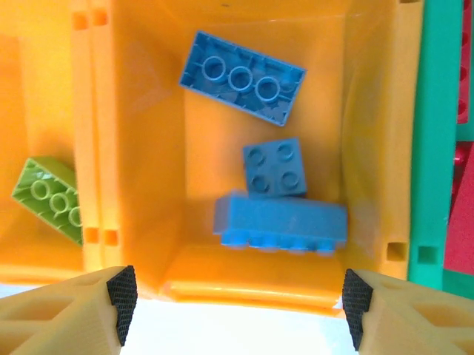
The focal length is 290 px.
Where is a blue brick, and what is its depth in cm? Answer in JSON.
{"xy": [259, 84], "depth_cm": 15.4}
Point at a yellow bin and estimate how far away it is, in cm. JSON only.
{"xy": [91, 68], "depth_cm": 11.5}
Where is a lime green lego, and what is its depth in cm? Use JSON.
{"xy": [45, 188], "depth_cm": 19.0}
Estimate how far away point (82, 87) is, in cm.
11.7
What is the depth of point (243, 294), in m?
0.152
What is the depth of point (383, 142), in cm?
10.3
